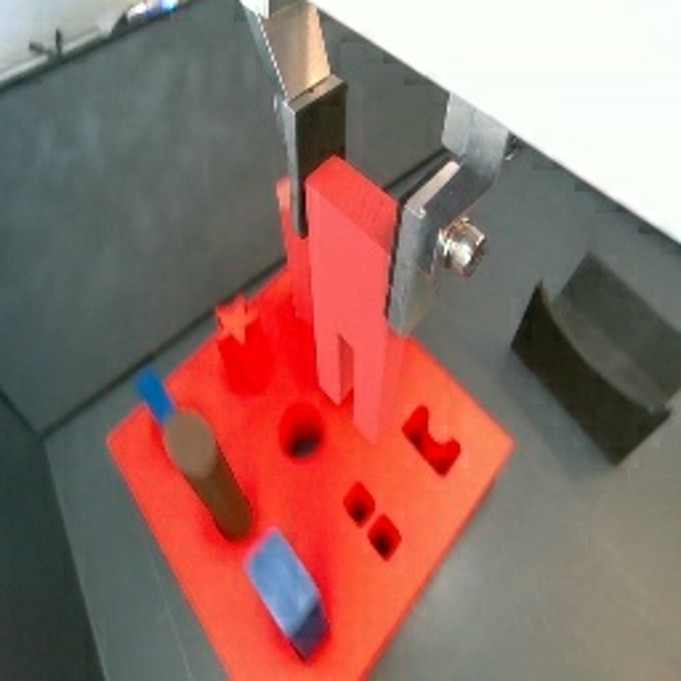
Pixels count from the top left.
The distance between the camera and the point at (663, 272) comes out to 45 cm.
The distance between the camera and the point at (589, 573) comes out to 32 cm.
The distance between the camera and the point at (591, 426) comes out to 36 cm.
